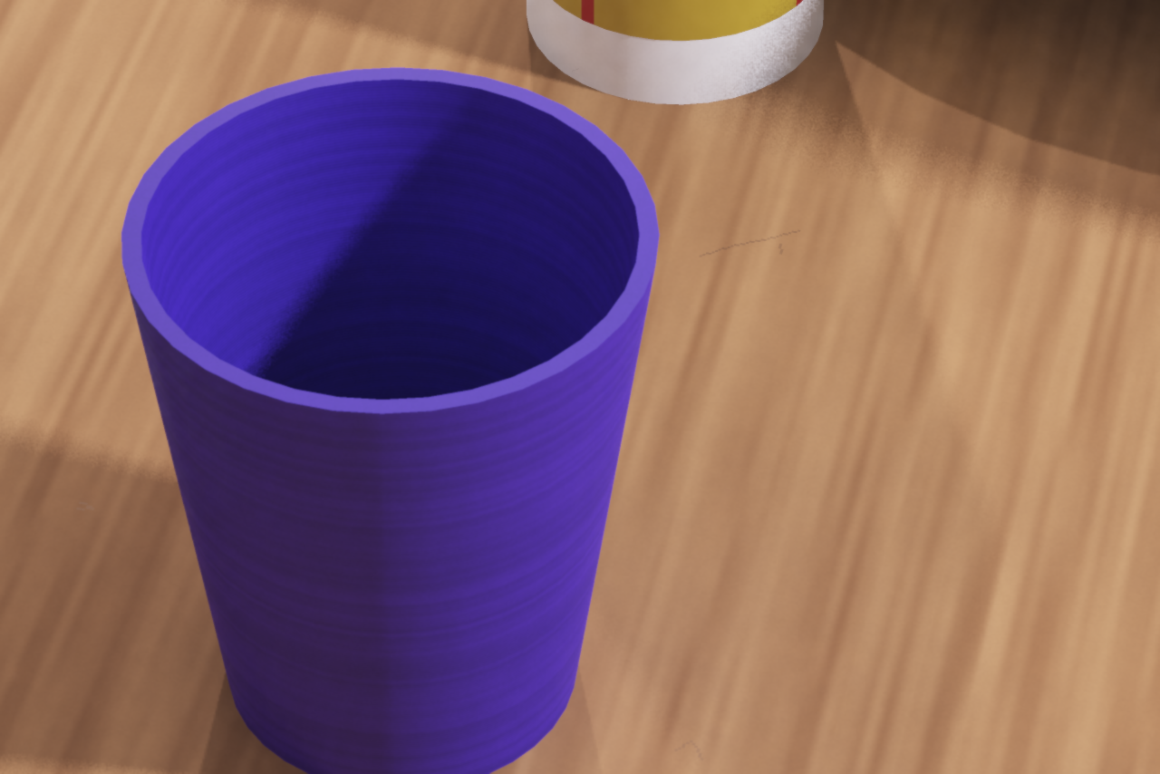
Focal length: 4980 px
[INFO] the spot at pixel (550,623) ↔ the cup @ (395,512) distance (millimeters): 48
[INFO] the cup @ (395,512) z-depth (millimeters): 742
[INFO] dist the spot at pixel (589,598) to the spot at pixel (422,136) (millimeters): 78
[INFO] viewer distance to the spot at pixel (422,136) (millimeters): 788
[INFO] 3D distance between the spot at pixel (246,517) and the spot at pixel (526,154) (millimeters): 76
[INFO] the spot at pixel (550,623) depth from viewpoint (millimeters): 779
[INFO] distance the spot at pixel (705,233) to the spot at pixel (180,434) (millimeters): 170
